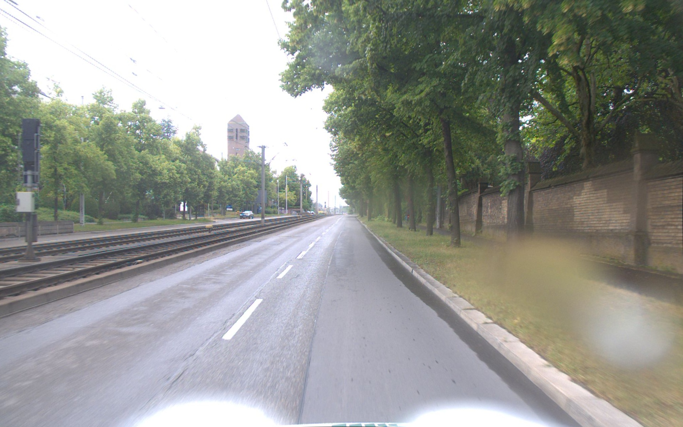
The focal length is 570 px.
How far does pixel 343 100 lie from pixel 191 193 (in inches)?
1903

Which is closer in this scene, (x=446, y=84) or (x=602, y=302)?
(x=602, y=302)

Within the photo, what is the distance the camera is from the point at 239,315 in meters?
8.26

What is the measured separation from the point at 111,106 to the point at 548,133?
3639 centimetres

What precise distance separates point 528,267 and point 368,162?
30.3 m

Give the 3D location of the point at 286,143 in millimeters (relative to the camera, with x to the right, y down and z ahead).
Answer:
(-5949, -6152, 55994)

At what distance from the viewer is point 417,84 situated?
759 inches

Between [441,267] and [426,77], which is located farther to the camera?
[426,77]

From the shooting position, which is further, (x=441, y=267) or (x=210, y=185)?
(x=210, y=185)

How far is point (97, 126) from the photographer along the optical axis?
46618 mm

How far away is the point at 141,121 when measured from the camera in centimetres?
5599

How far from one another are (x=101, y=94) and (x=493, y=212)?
117 ft

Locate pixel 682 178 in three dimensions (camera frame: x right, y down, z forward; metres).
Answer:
(7.46, -0.67, 12.79)

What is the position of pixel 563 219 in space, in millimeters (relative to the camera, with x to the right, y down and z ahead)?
(7513, 312, 19930)

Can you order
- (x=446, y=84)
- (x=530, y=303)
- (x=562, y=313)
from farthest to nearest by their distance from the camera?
1. (x=446, y=84)
2. (x=530, y=303)
3. (x=562, y=313)

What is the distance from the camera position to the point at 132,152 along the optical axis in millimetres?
49961

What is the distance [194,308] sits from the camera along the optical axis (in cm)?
884

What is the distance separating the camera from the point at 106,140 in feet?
152

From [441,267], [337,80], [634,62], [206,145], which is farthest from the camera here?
[206,145]

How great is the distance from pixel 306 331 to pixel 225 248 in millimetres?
14675

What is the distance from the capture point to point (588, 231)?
1783cm

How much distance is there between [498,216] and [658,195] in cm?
1487

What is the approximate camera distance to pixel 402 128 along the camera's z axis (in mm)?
28490
